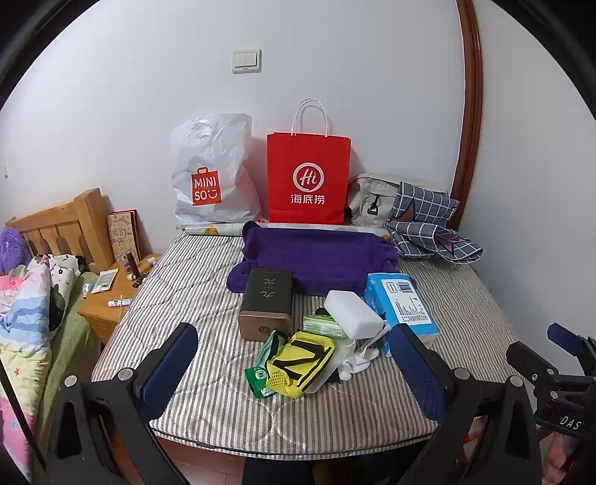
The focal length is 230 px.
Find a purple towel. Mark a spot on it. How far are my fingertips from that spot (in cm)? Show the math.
Where the fingertips would meet: pixel (294, 319), depth: about 13.1 cm
Purple towel: pixel (323, 260), depth: about 54.9 cm
Ahead = object depth - fingertip depth = 54.9 - 13.1 = 41.8 cm
Right of the fingertips: about 7.1 cm
Down from the fingertips: about -3.3 cm
Straight-line distance = sqrt(ahead^2 + right^2 + down^2) = sqrt(41.8^2 + 7.1^2 + (-3.3)^2) = 42.5 cm
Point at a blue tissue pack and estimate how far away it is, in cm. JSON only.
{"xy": [390, 293], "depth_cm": 37.6}
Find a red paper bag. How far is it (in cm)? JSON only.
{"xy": [307, 167], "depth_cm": 58.8}
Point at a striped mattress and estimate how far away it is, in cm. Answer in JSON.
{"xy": [371, 413], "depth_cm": 25.5}
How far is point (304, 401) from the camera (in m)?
0.275
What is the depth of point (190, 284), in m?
0.462
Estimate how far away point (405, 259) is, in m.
0.576
